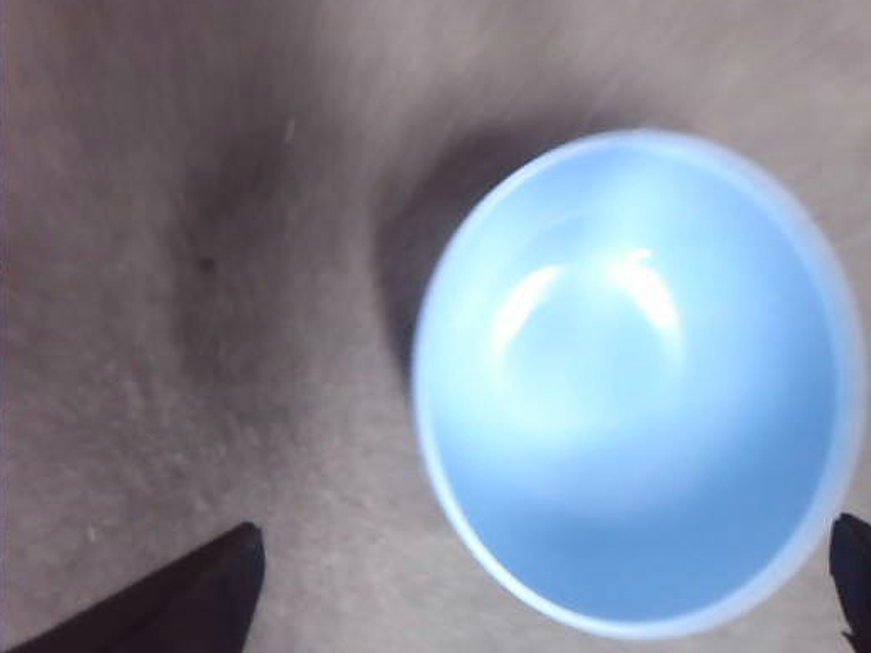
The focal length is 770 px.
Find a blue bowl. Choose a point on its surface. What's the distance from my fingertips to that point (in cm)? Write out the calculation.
Where the fingertips would meet: pixel (556, 540), depth ≈ 12.3 cm
Blue bowl: pixel (636, 345), depth ≈ 26.2 cm
Forward = object depth − fingertip depth = 26.2 − 12.3 = 13.9 cm
Right of the fingertips ≈ 2.8 cm
Down from the fingertips ≈ -3.3 cm
Distance = √(forward² + right² + down²) = √(13.9² + 2.8² + (-3.3)²) = 14.6 cm
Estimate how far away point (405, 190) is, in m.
0.25
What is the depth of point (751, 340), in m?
0.26
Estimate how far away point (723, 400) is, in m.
0.26
